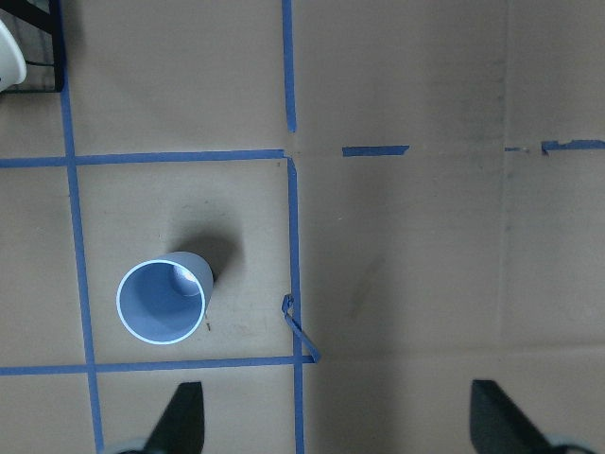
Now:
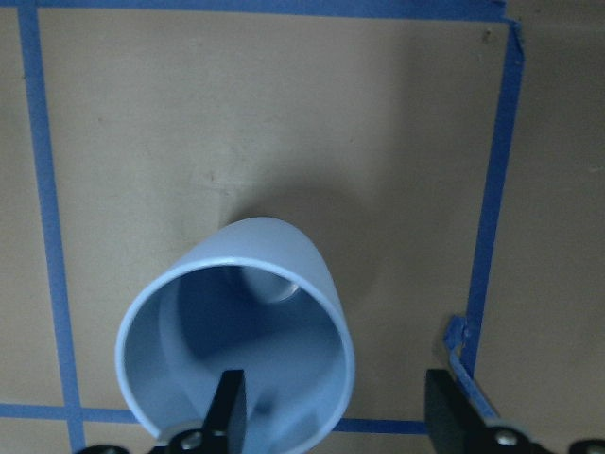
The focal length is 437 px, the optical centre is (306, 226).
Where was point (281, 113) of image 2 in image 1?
[190, 203]
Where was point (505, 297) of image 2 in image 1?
[309, 283]
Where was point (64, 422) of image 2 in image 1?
[85, 374]
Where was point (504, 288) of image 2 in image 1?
[308, 279]
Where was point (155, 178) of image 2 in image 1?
[132, 237]
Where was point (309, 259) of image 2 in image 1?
[197, 265]
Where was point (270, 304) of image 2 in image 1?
[190, 296]
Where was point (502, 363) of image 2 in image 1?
[315, 319]
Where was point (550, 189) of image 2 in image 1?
[320, 229]
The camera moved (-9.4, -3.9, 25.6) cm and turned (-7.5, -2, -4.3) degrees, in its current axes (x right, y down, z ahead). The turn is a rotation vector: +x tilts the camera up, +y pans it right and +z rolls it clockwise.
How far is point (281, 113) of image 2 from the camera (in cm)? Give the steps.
Match in image 1: (190, 203)
Lens distortion: small
With the camera's turn undone = (190, 203) rotated by (7.5, 2, 4.3) degrees = (209, 137)
Shift in x = 209 - 281 = -72 px
Pixels from centre = 209 - 306 = -97 px
Depth = (focal length * move right - pixels from centre * move ahead) / shift = (437 * (-9.4) - (-97) * 25.6) / (-72) = (-4107.8 - (-2483.2)) / (-72) = -1624.6 / (-72) = 22.6 cm
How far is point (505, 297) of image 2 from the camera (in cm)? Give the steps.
Match in image 1: (309, 283)
Lens distortion: small
With the camera's turn undone = (309, 283) rotated by (7.5, 2, 4.3) degrees = (322, 226)
Shift in x = 322 - 505 = -183 px
Pixels from centre = 322 - 306 = 16 px
Depth = (focal length * move right - pixels from centre * move ahead) / shift = (437 * (-9.4) - 16 * 25.6) / (-183) = (-4107.8 - 409.6) / (-183) = -4517.4 / (-183) = 24.7 cm
